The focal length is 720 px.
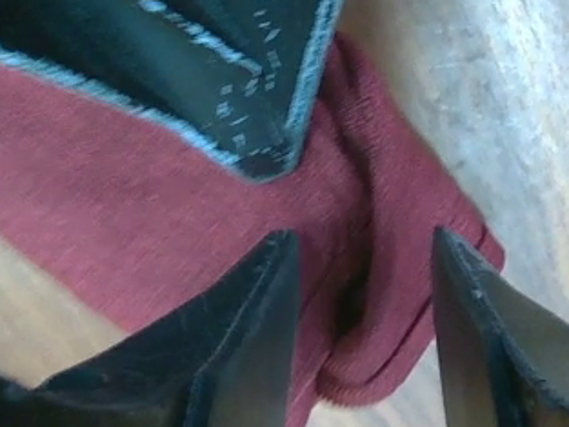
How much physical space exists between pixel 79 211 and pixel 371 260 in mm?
70

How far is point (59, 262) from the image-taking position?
0.599ft

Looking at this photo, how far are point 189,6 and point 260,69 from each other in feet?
0.07

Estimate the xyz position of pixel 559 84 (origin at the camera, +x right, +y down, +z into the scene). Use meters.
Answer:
(0.067, -0.032, 0.168)

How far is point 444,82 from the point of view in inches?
6.68

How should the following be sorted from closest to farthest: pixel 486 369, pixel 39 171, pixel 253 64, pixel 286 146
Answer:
pixel 486 369 → pixel 253 64 → pixel 286 146 → pixel 39 171

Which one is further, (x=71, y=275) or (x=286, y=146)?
(x=71, y=275)

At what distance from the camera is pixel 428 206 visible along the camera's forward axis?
0.544ft

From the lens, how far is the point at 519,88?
0.17 metres

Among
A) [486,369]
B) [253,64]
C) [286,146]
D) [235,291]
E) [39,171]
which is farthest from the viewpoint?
[39,171]

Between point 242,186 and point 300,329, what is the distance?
36 millimetres

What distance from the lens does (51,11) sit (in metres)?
0.12

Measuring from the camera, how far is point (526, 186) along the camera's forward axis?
0.18 metres

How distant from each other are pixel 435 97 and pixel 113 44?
0.262 feet

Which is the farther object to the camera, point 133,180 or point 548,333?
point 133,180

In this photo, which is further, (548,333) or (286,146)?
(286,146)

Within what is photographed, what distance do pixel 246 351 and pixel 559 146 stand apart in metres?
0.12

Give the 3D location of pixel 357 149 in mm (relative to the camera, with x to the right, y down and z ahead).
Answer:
(17, -15, 162)

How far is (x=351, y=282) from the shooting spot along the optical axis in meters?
0.17

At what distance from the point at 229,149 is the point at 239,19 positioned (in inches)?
1.42

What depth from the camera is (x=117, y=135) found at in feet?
0.56

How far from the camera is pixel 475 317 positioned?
0.313 feet

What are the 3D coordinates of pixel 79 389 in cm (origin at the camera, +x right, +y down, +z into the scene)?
(-2.0, 1.7, 7.5)
